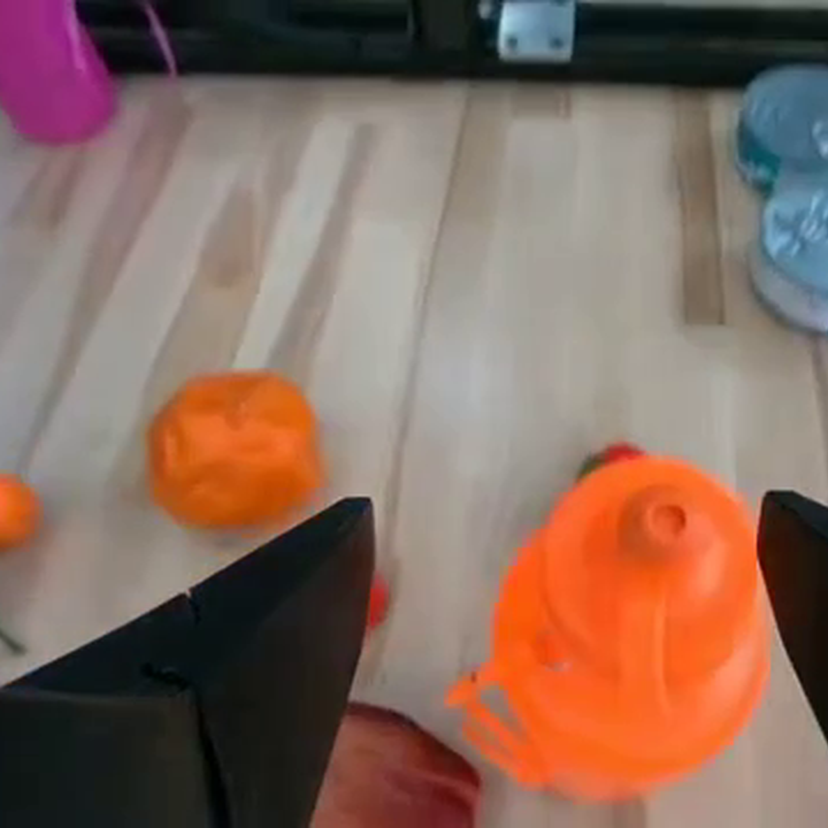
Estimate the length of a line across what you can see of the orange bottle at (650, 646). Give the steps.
Actual size ≈ 6.7 cm
Edge pixels: (507, 575), (758, 701)
Size in the image = √((758 − 507)² + (701 − 575)²) = 281 px
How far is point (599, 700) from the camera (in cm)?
16.6
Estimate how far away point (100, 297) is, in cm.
43.1
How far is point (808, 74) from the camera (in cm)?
46.2
